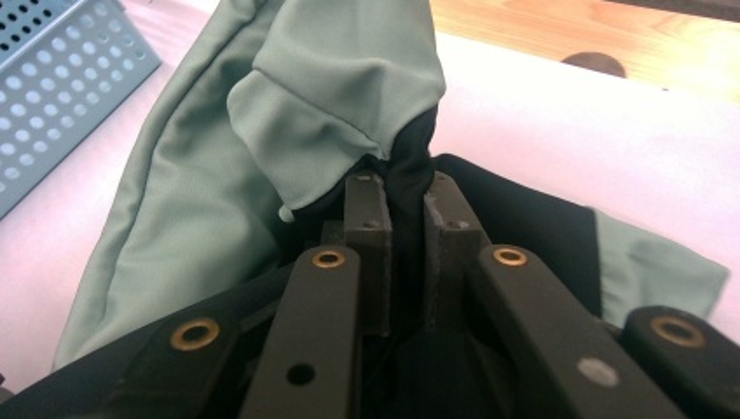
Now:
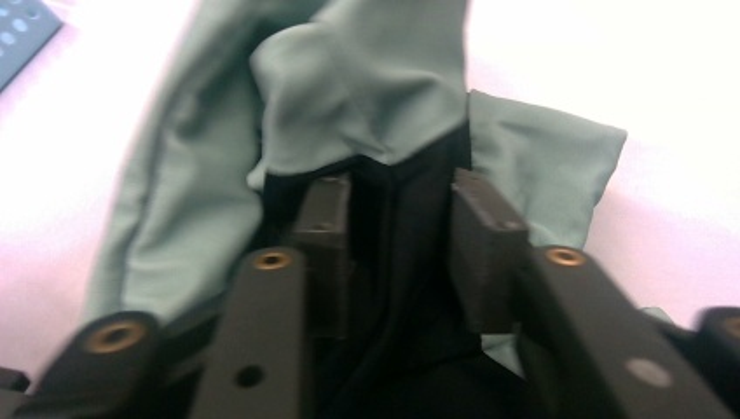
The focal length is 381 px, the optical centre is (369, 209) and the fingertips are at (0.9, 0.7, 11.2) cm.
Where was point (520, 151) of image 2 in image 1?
[643, 280]
